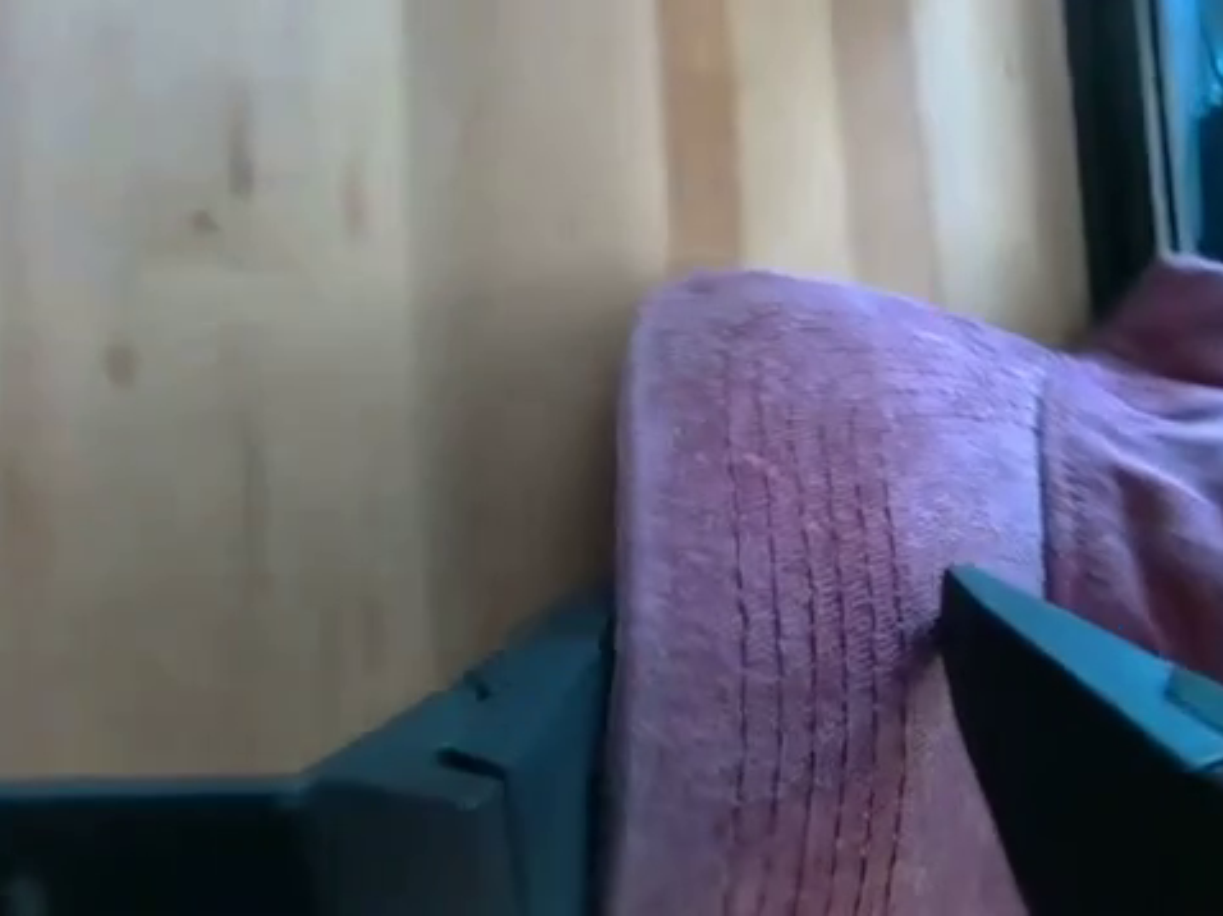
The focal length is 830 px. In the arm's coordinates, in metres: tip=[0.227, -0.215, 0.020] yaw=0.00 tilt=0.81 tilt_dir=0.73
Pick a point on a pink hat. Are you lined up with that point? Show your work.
Pink hat: pixel (814, 761)
Spot straight below the gripper: (801, 600)
Gap right in the image: about -0.004 m
Gap up in the image: about -0.018 m
Image right, in the arm's axes = (cos(yaw), sin(yaw)) = (cos(0.00), sin(0.00)) = (1.000, 0.000)
Image up, in the arm's axes = (-sin(yaw), cos(yaw)) = (0.000, 1.000)
Move = gap right * image right + gap up * image up = -0.004 * (1.000, 0.000) + (-0.018) * (0.000, 1.000) = (-0.004, -0.018) m
New position = tip + move = (0.227, -0.215) + (-0.004, -0.018) = (0.223, -0.233) m
Length of the move = sqrt((-0.004)^2 + (-0.018)^2) = 0.018 m
Lined up (within 0.02 m)? 0.018 < 0.02, so yes
